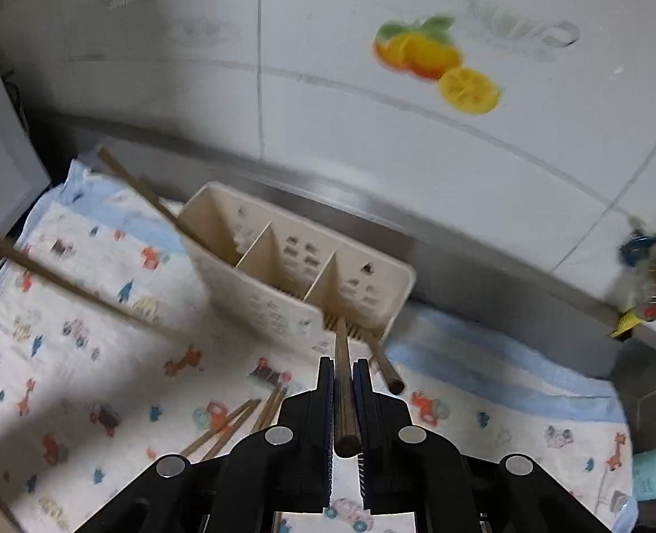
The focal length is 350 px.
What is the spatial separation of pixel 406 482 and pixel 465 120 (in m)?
0.253

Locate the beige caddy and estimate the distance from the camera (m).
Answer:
(295, 282), 0.356 m

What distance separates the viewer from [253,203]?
0.955ft

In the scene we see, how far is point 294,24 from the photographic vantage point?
0.743ft

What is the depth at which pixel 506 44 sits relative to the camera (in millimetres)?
177

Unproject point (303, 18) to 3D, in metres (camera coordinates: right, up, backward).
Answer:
(-0.020, 0.192, -0.220)

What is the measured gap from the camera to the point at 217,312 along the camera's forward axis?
0.382 m

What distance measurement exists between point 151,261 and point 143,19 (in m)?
0.296

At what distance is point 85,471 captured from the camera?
0.857 ft

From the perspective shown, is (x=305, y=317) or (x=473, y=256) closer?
(x=305, y=317)

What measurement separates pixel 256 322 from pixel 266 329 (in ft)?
0.040

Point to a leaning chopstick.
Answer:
(382, 361)

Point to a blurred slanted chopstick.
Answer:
(1, 248)

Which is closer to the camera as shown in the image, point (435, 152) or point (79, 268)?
point (435, 152)

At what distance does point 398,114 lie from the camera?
0.260 m

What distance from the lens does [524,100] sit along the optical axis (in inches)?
7.95

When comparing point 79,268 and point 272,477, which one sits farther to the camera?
point 79,268

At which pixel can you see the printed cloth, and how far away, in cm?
(80, 350), 33.6 cm

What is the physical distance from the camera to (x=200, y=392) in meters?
0.330

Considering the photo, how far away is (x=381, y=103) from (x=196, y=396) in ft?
1.082

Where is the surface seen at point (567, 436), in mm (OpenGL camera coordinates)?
(297, -208, -318)
